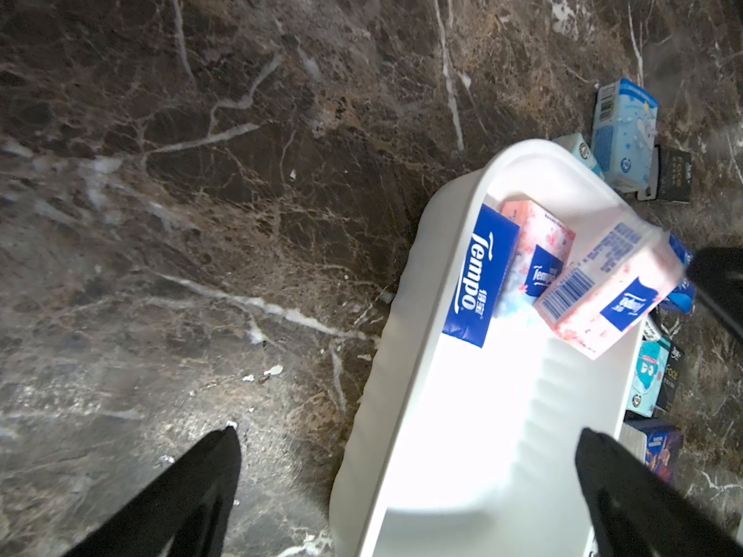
If the camera image were flipped horizontally, on which side of the pink-and-white pack at <617, 278> would the blue pack at <491, 246> appear, right or left? Right
If I rotate the picture 270 degrees clockwise, is the gripper above or below the barcode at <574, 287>? Below
When a scanner sweeps this picture from top to bottom, does it reach the light-blue pack at <627, 108> later than the pink-and-white pack at <617, 278>? No
Looking from the camera, on which side of the pink-and-white pack at <617, 278> would you find the blue pack at <491, 246>, right or left? Left
Is the barcode inside a full-height crop that spans from the image's left edge to the gripper? No
